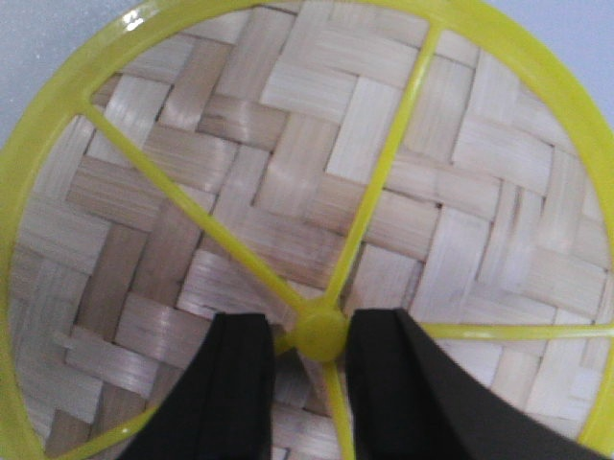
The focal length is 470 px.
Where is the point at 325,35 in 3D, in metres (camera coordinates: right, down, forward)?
(0.007, -0.056, 0.144)

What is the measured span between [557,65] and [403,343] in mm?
110

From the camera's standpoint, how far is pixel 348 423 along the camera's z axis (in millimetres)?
132

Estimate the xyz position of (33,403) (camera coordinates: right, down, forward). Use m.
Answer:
(-0.082, 0.056, 0.145)

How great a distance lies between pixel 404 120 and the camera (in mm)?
140

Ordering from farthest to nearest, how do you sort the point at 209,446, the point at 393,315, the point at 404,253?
the point at 404,253 > the point at 393,315 > the point at 209,446

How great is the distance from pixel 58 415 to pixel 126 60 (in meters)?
0.11

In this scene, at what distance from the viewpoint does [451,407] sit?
75 mm

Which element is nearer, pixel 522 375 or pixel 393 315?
pixel 393 315

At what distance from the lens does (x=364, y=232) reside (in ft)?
0.44

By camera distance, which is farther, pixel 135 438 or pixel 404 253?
pixel 404 253

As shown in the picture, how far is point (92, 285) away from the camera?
0.14 meters

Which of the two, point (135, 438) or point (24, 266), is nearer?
point (135, 438)

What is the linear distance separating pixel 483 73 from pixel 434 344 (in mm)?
92

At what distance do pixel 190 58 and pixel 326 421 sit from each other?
0.374ft

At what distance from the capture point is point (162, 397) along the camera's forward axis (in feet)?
0.45

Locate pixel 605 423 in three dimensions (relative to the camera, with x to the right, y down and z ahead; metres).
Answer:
(0.097, 0.065, 0.152)

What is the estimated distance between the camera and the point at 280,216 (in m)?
0.13

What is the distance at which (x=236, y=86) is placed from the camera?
142 millimetres

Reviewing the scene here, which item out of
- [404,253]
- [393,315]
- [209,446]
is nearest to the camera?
[209,446]

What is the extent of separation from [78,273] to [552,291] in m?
0.14

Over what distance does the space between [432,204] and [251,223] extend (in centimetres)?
5.2

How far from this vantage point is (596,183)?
15.1 centimetres
